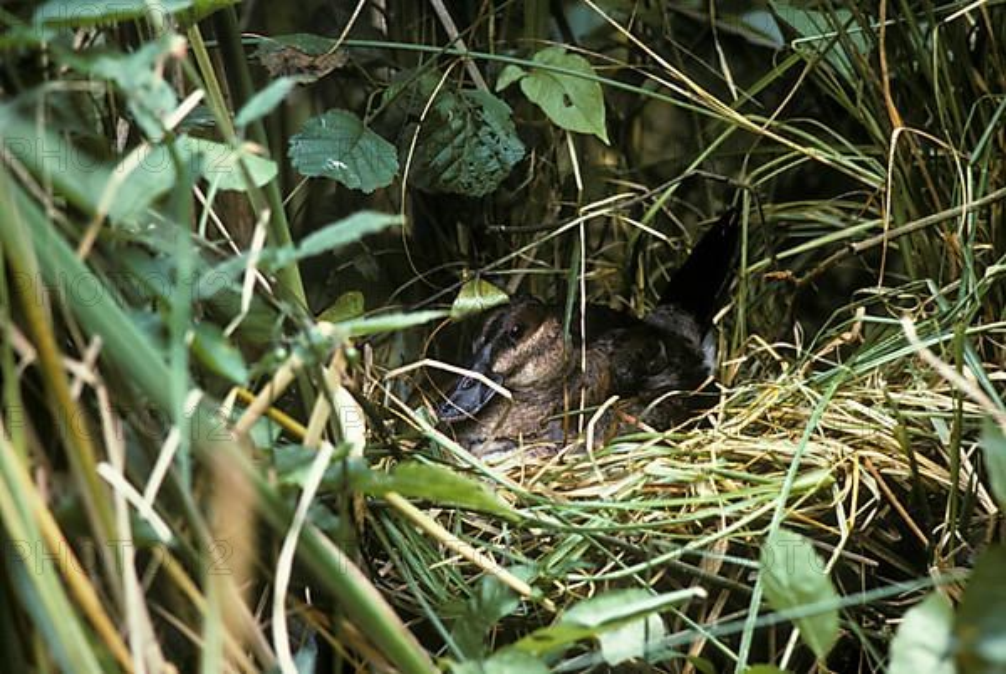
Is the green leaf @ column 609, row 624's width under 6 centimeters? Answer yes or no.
Yes.
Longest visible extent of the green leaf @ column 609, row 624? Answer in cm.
8.9
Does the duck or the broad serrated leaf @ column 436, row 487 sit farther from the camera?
duck
